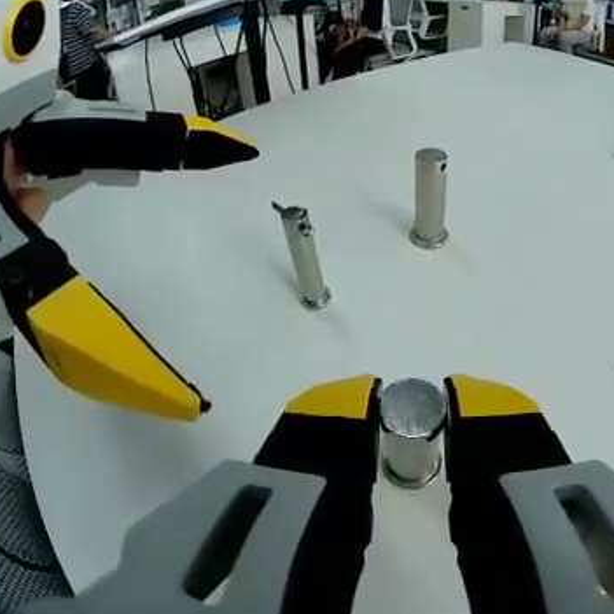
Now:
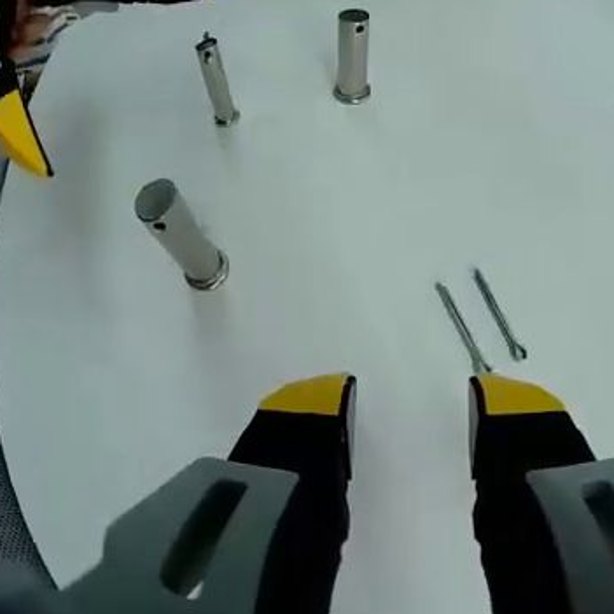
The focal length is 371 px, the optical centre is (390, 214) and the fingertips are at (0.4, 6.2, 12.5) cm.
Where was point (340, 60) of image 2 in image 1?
[418, 204]
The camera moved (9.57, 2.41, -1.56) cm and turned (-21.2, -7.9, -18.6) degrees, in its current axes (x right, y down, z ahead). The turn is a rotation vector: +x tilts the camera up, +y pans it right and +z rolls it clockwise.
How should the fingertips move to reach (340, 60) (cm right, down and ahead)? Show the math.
Match in image 1: (418, 204)
Lens distortion: small
Without the rotation = (418, 204) rotated by (21.2, 7.9, 18.6) degrees = (500, 79)
Shift in x = 500 - 340 = 160 px
Pixels from centre = 500 - 390 = 110 px
Depth = (focal length × move right - pixels from centre × move ahead) / shift = (371 × 9.57 - 110 × (-1.56)) / 160 = (3550.47 - (-171.6)) / 160 = 3722.07 / 160 = 23.3 cm
Right of the camera ≈ -3.4 cm
Down from the camera ≈ -10.4 cm
From the fingertips = (right, down, depth) - fingertips = (-3.4, -10.4, 23.3) - (0.4, 6.2, 12.5) = (-3.8, -16.6, 10.8) cm
Would closing now pinch that exact spot? no
